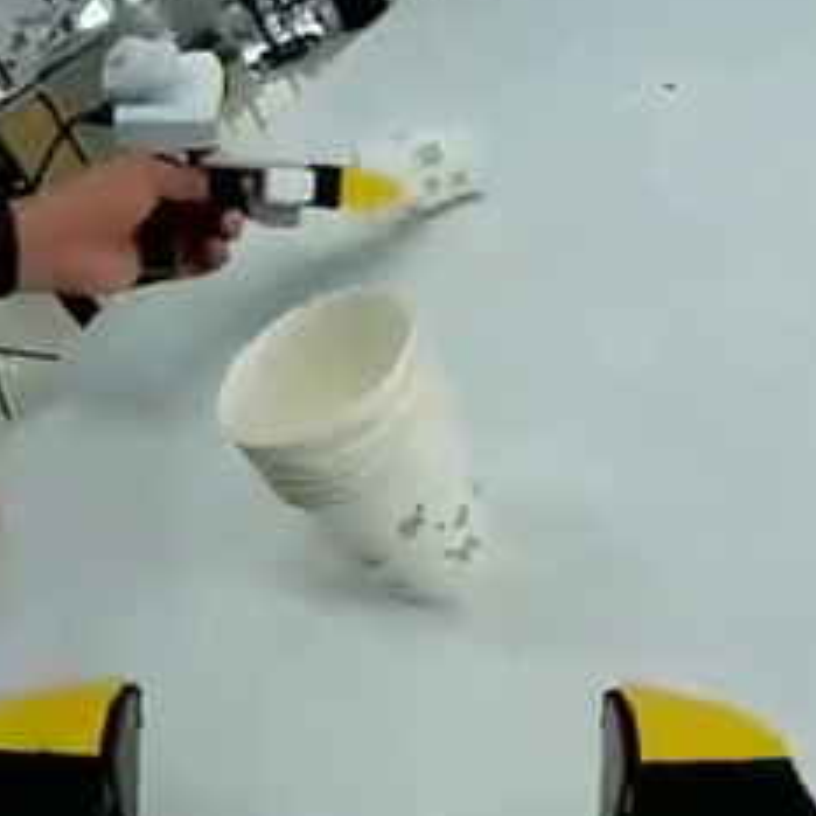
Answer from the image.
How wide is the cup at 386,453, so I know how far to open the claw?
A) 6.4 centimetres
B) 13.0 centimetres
A
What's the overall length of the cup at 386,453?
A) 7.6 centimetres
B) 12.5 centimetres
B
